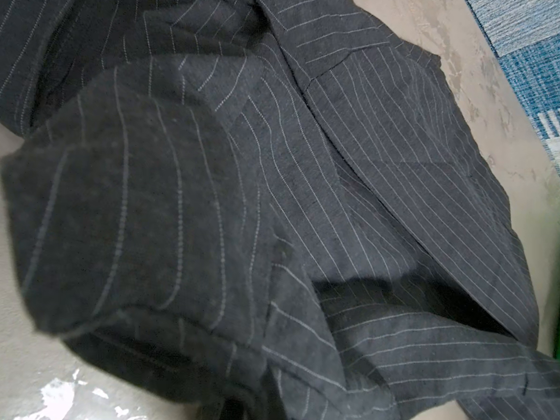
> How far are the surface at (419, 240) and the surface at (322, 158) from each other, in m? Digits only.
0.130
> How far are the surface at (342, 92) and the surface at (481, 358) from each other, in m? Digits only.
0.248
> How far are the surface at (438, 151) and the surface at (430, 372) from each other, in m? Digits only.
0.195
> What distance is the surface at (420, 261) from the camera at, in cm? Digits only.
33.1
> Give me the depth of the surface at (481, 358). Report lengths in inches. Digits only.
11.7
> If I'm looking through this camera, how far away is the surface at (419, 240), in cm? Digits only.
30.4
